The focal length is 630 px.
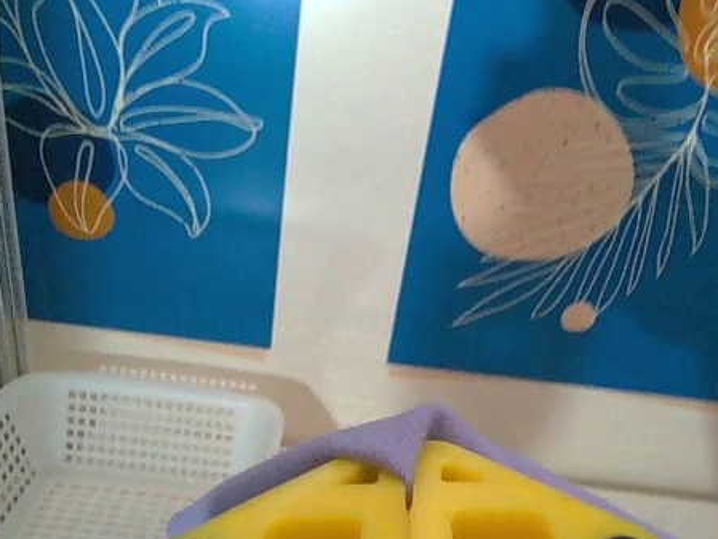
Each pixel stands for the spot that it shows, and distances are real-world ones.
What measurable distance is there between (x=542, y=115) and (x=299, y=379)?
371mm

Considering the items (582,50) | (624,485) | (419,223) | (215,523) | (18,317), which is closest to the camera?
(215,523)

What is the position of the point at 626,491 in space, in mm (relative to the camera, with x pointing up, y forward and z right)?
(-262, 728, 314)

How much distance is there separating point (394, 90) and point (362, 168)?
7.7cm

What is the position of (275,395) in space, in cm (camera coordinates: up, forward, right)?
(-13.7, 70.2, -9.0)

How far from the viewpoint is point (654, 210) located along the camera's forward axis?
578 millimetres

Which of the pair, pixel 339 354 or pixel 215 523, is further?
pixel 339 354

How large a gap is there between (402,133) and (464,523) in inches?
19.95

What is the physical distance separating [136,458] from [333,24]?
1.524 feet

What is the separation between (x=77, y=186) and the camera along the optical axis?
59.4cm

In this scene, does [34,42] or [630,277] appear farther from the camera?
[630,277]

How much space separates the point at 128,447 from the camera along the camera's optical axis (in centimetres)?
65.3

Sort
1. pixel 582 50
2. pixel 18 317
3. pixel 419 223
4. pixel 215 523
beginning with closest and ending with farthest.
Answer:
pixel 215 523 < pixel 582 50 < pixel 419 223 < pixel 18 317

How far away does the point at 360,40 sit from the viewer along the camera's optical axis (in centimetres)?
51.8

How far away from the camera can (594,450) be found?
2.366 ft

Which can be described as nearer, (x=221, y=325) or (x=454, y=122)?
(x=454, y=122)

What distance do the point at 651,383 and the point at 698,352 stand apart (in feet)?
0.194

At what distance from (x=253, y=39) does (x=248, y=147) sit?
95 millimetres

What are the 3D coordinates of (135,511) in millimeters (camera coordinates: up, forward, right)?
(-231, 626, -214)

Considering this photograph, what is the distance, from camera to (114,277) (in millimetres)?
640

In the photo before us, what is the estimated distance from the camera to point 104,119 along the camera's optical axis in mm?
561

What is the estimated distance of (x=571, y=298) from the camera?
2.061 ft

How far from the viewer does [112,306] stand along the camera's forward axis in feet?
2.151
